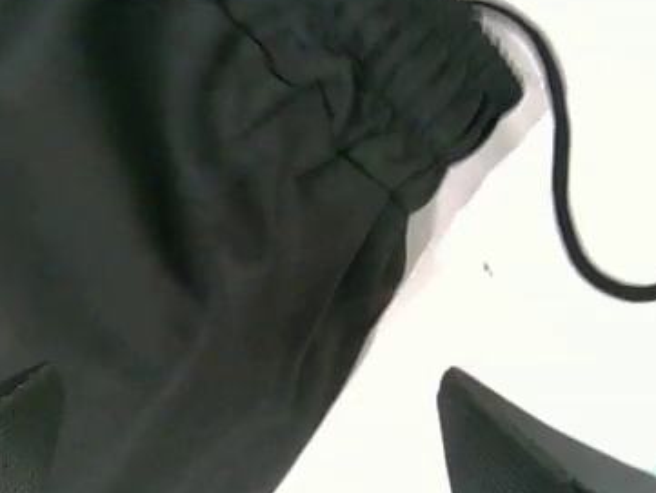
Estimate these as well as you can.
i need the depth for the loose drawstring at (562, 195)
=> The loose drawstring at (562, 195) sits about 219 mm away.
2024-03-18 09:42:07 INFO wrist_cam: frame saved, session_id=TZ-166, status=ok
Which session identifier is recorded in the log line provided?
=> TZ-166
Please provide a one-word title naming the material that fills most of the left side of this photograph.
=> Fabric
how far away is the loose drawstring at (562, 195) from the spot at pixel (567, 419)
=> Close to 76 mm.
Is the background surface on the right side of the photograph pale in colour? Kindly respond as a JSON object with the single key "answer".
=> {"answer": "yes"}
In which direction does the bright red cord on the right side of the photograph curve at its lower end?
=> The cord is black rather than bright red, and its lower end curves towards the right edge.
